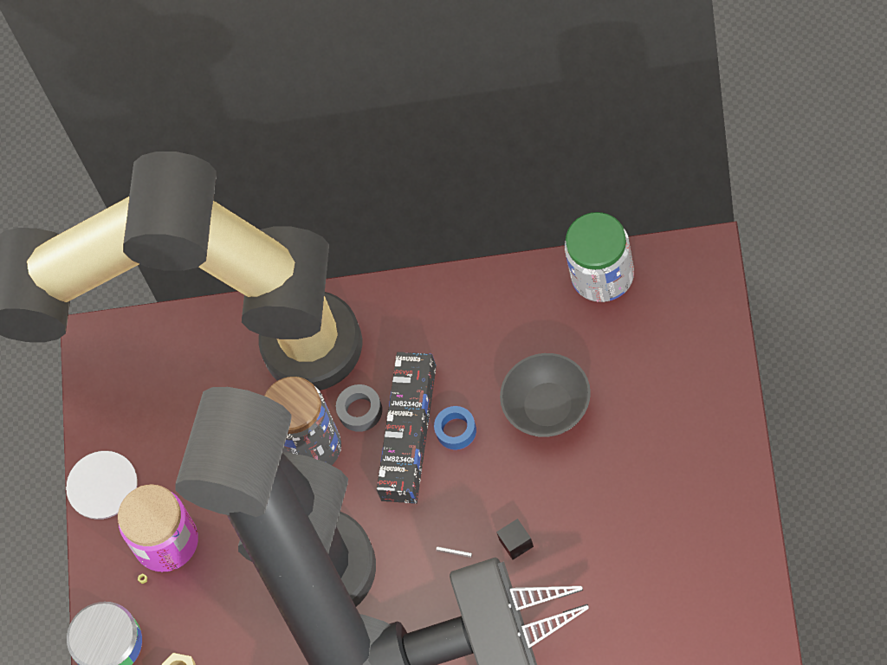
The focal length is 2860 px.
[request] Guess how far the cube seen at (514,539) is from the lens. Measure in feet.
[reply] 11.0
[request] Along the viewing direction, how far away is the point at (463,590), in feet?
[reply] 10.7
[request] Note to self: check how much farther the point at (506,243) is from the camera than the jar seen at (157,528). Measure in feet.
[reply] 2.9
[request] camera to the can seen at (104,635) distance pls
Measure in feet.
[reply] 11.0
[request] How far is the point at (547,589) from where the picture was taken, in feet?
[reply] 10.7
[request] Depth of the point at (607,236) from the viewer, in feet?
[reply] 11.2
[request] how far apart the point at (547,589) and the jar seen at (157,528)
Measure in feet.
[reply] 1.5
